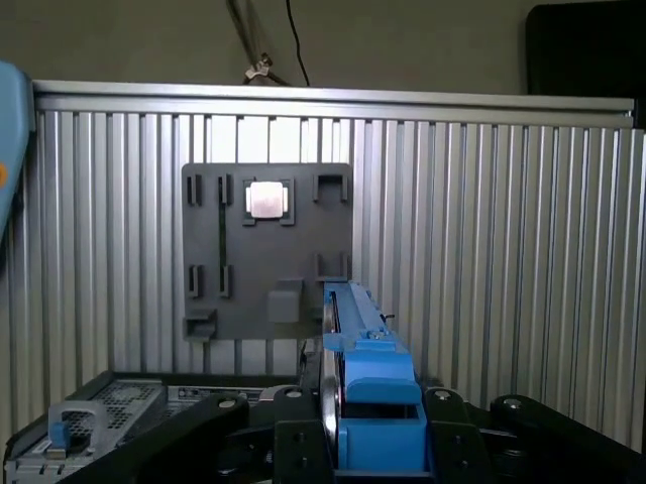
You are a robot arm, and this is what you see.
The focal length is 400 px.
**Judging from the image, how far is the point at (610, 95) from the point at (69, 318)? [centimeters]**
approx. 152.7 centimetres

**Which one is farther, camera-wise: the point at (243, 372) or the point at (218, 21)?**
the point at (218, 21)

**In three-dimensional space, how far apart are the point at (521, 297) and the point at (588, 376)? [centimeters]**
approx. 14.2 centimetres

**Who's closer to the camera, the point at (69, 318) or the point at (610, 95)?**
the point at (69, 318)

